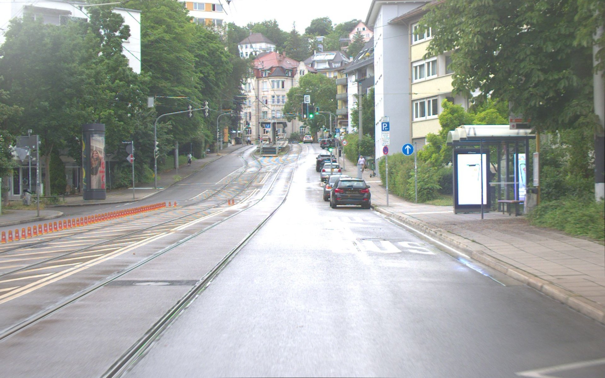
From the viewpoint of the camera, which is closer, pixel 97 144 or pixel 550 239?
pixel 550 239

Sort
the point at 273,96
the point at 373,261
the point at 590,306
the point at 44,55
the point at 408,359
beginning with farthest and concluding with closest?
1. the point at 44,55
2. the point at 273,96
3. the point at 373,261
4. the point at 590,306
5. the point at 408,359

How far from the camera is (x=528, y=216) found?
33.0 metres

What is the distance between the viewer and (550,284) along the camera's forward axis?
14635mm

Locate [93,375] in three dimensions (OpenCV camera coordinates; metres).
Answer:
(-1.59, 1.46, 8.29)

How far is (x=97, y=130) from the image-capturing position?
68.5 meters

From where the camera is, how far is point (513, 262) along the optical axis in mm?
18111

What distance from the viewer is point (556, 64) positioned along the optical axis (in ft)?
87.5

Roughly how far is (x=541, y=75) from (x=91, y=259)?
41.2 feet

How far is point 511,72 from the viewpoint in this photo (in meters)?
28.9

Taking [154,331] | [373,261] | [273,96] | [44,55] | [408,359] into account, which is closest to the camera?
[408,359]

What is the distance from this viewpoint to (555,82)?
26490 millimetres

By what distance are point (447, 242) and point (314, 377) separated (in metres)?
17.6

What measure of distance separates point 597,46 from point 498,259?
22.1 feet

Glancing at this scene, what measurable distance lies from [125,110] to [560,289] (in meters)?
64.8

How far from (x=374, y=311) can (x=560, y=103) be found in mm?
16998

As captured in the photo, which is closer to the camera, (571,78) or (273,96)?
(571,78)

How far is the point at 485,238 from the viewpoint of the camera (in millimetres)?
23955

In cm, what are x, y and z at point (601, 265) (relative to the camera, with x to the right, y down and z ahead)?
(477, 127, 1709)

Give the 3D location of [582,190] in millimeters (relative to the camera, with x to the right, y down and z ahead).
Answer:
(7756, 154, 29742)

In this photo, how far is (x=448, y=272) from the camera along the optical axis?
1745 centimetres

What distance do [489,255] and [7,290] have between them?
354 inches

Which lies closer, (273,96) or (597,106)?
(597,106)
